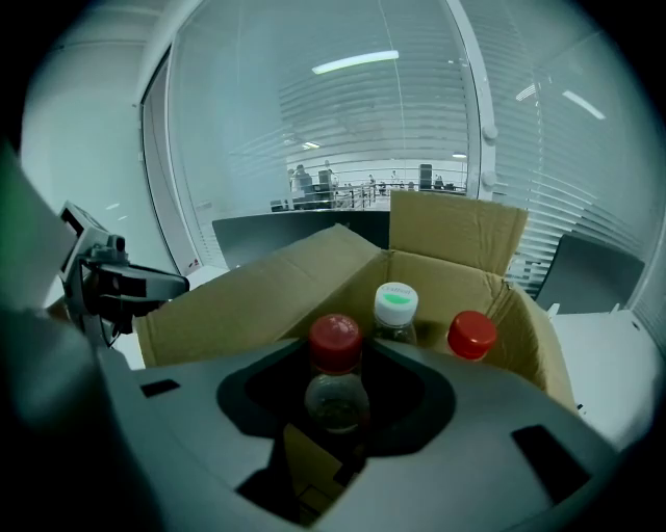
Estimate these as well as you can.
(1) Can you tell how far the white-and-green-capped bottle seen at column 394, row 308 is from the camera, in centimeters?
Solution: 10.8 centimeters, roughly.
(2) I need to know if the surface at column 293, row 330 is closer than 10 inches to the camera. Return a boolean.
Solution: True
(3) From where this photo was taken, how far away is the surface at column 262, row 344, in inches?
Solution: Approximately 4.1 inches.
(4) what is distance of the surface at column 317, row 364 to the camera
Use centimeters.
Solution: Roughly 9.3 centimeters from the viewpoint.
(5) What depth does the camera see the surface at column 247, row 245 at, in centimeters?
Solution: It's 52.4 centimeters away.
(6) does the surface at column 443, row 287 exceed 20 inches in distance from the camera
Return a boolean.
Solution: False
